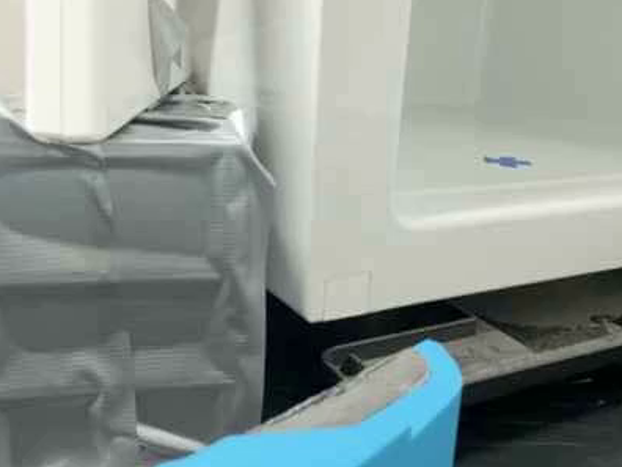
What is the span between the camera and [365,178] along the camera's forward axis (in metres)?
0.240

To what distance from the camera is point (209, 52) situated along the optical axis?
296 millimetres

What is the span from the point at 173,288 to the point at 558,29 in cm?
43.9

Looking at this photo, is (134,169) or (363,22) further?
(363,22)

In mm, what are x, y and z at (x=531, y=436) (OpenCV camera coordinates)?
(82, 75, 247)

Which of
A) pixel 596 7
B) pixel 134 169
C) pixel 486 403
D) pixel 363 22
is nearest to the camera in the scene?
pixel 134 169

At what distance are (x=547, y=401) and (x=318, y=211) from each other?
4.90 inches

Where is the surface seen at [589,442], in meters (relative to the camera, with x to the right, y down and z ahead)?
(0.102, 0.077, 0.244)

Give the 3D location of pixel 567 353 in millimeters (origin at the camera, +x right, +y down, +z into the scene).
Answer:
(97, 45, 253)

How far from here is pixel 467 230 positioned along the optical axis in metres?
0.268

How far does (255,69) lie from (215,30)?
0.136 ft

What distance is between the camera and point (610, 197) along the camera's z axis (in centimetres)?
31.0

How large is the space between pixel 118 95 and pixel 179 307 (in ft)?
0.206

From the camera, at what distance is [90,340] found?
0.204m

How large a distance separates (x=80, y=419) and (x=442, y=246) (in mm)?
142

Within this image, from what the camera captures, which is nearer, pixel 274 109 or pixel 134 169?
pixel 134 169

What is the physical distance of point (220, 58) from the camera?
28.6 centimetres

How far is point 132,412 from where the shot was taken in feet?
0.700

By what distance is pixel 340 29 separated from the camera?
0.221 m

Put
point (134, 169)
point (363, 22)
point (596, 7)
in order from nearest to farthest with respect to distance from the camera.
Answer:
point (134, 169), point (363, 22), point (596, 7)

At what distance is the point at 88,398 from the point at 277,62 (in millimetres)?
127

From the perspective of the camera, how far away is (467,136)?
46.9 cm
